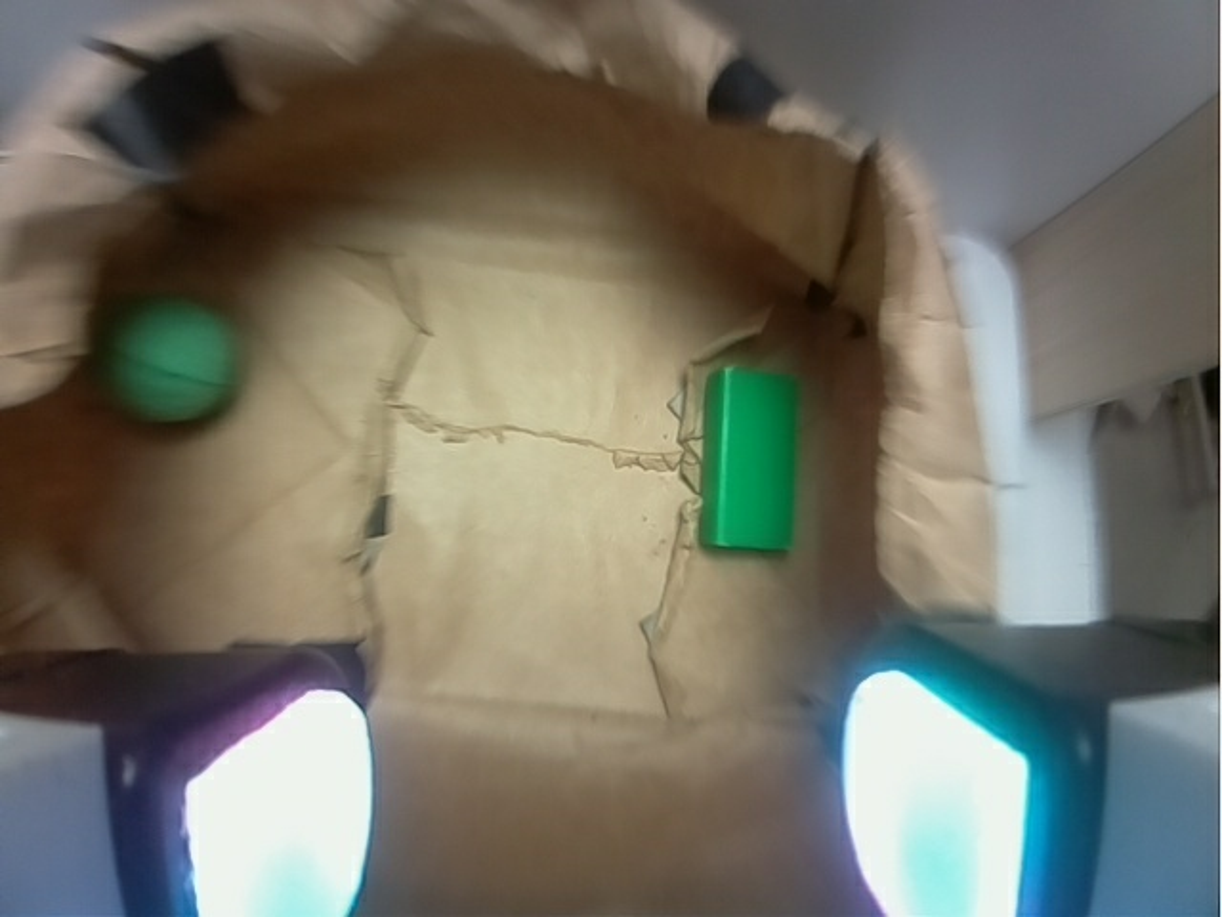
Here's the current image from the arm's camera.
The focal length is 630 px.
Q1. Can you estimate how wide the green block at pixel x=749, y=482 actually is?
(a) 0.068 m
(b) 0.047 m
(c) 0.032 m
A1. c

